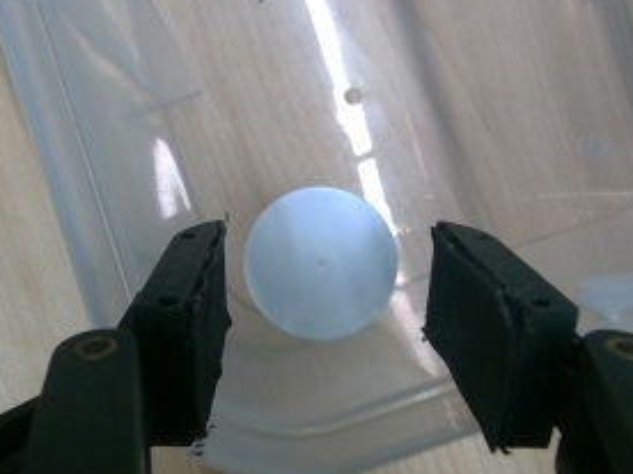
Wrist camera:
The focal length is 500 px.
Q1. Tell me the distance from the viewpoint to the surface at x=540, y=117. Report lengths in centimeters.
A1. 19.1 centimeters

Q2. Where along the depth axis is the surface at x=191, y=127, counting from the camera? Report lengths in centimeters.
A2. 18.1 centimeters

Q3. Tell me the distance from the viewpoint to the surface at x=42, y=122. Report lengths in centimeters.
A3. 17.7 centimeters

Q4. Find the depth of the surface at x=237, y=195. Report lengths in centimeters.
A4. 18.3 centimeters

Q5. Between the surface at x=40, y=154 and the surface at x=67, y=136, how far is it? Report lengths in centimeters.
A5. 1.2 centimeters

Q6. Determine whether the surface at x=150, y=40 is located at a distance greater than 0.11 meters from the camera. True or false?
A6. true

